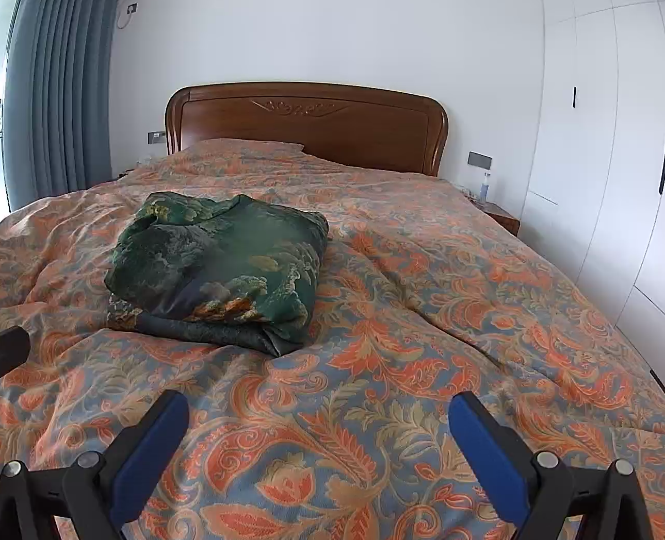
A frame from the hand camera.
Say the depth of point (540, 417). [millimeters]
About 279 millimeters
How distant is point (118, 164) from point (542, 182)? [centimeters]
About 304.5 centimeters
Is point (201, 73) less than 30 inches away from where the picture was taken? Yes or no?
No
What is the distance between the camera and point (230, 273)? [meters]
About 0.283 meters
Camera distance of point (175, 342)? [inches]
About 10.9 inches
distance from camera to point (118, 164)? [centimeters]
About 193.3 centimeters
